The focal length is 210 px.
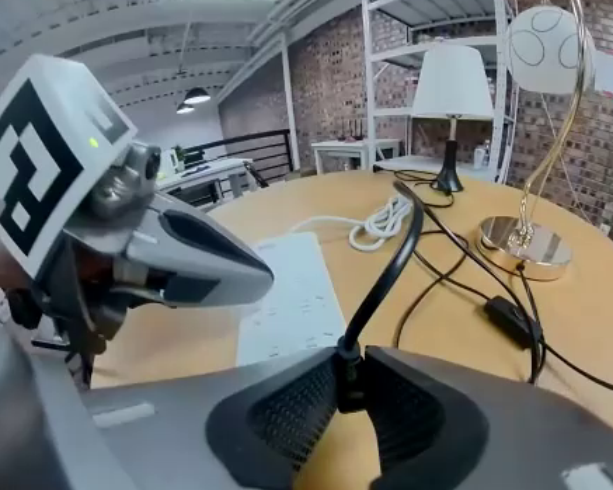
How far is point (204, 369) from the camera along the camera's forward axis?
0.176 meters

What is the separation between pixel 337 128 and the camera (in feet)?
8.300

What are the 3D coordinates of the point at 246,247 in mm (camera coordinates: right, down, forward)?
(-48, 2, 171)

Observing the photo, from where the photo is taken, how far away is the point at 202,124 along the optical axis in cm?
530.7

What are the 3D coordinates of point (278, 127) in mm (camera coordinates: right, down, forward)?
(-575, -2131, 3640)

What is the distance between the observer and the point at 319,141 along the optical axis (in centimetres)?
291.8

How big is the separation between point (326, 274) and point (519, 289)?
0.228m

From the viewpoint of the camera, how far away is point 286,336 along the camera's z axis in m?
0.162

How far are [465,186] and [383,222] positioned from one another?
0.386 metres

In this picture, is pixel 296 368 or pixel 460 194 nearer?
pixel 296 368

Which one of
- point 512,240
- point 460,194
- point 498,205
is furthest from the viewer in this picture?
point 460,194

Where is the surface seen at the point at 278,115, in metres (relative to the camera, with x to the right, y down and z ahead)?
(-0.577, -2.289, 3.516)

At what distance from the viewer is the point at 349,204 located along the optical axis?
467 millimetres

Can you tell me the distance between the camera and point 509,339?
0.125 m

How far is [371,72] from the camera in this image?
4.072 ft

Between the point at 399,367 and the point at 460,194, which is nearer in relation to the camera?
the point at 399,367

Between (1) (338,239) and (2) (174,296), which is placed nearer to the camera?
(2) (174,296)

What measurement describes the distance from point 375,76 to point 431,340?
1799mm

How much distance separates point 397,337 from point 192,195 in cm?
327.7

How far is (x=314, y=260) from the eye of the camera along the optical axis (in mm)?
245

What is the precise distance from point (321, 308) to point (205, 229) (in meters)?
0.112

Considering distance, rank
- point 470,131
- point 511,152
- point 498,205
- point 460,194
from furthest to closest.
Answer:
point 470,131
point 511,152
point 460,194
point 498,205

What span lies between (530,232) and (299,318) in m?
0.327
